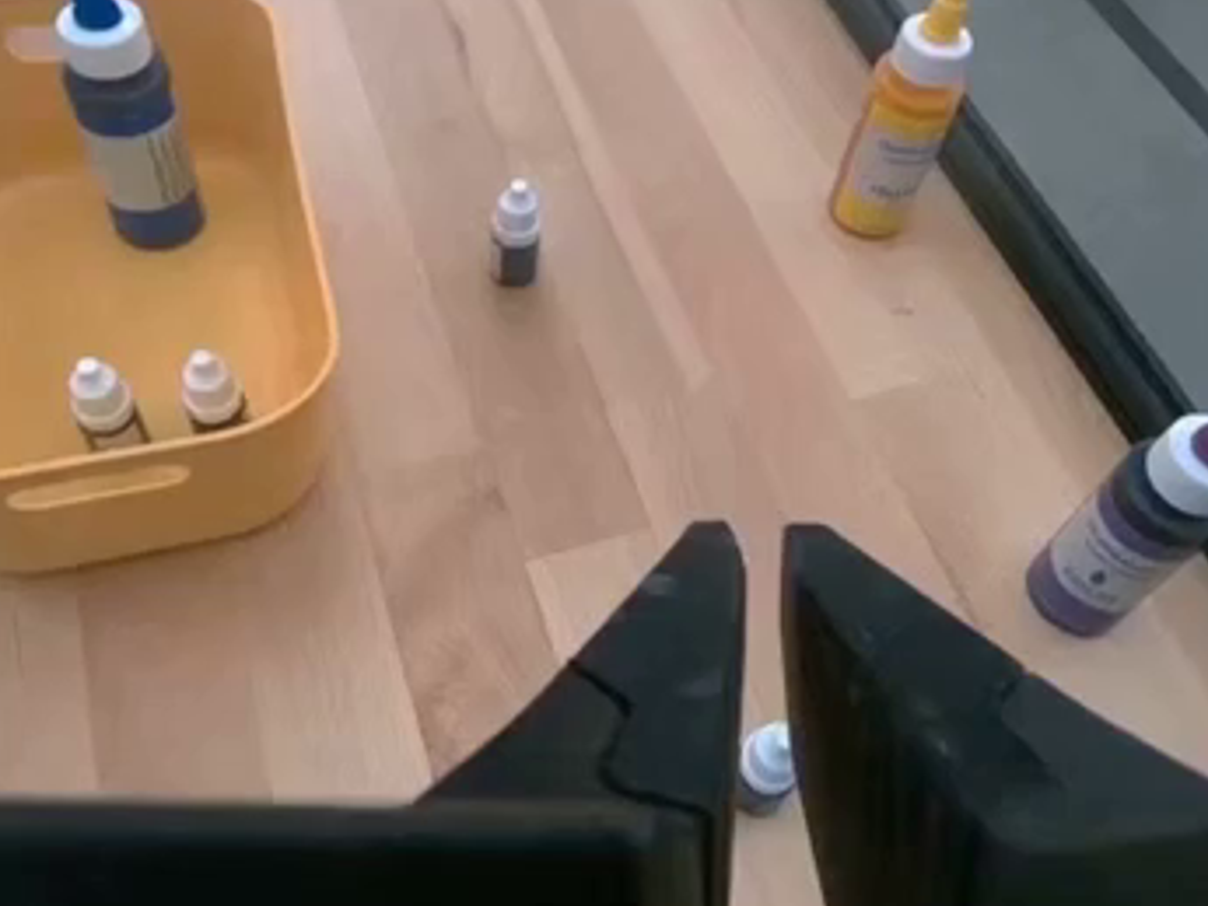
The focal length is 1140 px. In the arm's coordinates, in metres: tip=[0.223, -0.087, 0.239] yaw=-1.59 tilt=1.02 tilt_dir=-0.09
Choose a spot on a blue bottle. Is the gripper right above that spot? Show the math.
Blue bottle: at (120, 99)
Where the gripper would land: below the picture
Error right in the picture ~ -0.167 m
Error up in the picture ~ 0.265 m
Picture right, in the arm's axes = (cos(yaw), sin(yaw)) = (cos(-1.59), sin(-1.59)) = (-0.019, -1.000)
Picture up, in the arm's axes = (-sin(yaw), cos(yaw)) = (1.000, -0.019)
Move = error right * picture right + error up * picture up = -0.167 * (-0.019, -1.000) + 0.265 * (1.000, -0.019) = (0.268, 0.162) m
Goal = tip + move = (0.223, -0.087) + (0.268, 0.162) = (0.491, 0.075) m
Length of the move = sqrt(0.268**2 + 0.162**2) = 0.313 m
Lined up (within 0.02 m)? 0.313 >= 0.02, so no
